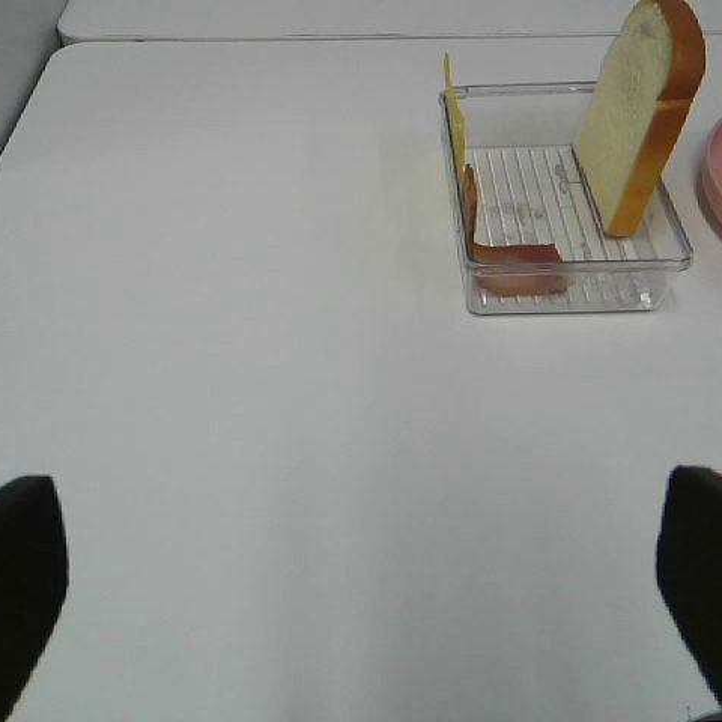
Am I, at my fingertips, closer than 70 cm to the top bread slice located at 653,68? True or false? True
